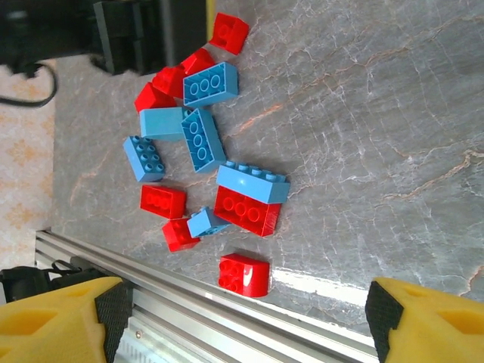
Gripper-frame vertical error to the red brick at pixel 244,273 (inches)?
You'd move 5.2 inches down.
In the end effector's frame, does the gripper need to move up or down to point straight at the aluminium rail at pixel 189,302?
It's down.
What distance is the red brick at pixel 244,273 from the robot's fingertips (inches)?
It's 7.7 inches.
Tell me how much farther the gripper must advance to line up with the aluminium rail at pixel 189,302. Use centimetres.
Around 18.8 centimetres to go.
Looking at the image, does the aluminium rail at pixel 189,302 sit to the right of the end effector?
nope
